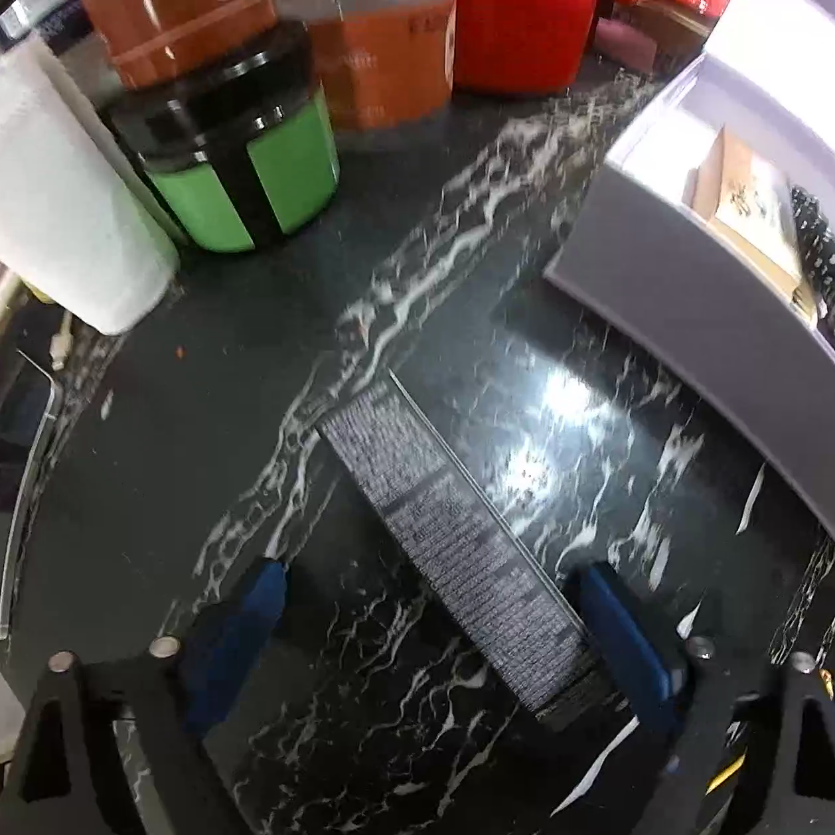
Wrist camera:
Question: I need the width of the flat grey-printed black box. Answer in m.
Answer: 0.026 m

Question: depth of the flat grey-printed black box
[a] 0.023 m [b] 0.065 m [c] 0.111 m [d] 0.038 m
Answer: c

